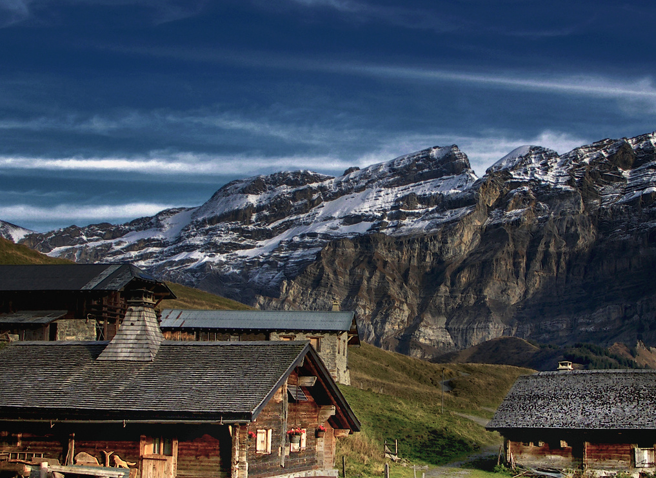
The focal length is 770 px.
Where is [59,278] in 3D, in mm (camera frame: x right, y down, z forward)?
(-19986, 3037, 58763)

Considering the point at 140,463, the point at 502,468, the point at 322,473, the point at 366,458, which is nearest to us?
the point at 140,463

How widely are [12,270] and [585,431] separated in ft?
143

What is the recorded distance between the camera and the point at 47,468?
23.6 m

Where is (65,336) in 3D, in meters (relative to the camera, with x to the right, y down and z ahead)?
(-18.11, 6.78, 54.25)

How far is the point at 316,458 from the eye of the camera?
97.6ft

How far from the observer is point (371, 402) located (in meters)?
59.5

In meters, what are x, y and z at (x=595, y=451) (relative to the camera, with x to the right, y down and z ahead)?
(16.19, 12.85, 45.05)

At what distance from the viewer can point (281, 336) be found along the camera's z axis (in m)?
69.6

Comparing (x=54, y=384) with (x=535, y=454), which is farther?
(x=535, y=454)

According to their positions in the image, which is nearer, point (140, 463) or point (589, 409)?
point (140, 463)

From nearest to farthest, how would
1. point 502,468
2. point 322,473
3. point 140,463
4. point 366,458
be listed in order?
1. point 140,463
2. point 322,473
3. point 366,458
4. point 502,468

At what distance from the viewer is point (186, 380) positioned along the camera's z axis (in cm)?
2566

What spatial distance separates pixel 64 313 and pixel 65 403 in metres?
31.7

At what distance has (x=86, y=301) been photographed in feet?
185

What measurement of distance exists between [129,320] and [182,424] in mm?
5421

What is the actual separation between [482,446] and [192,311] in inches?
1147

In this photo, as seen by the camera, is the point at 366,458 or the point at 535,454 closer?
the point at 366,458

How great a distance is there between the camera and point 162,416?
79.3ft

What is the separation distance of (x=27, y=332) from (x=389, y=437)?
83.3ft

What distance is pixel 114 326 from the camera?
57258 mm

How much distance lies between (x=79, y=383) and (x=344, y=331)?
44.6 m

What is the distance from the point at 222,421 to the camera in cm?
2352
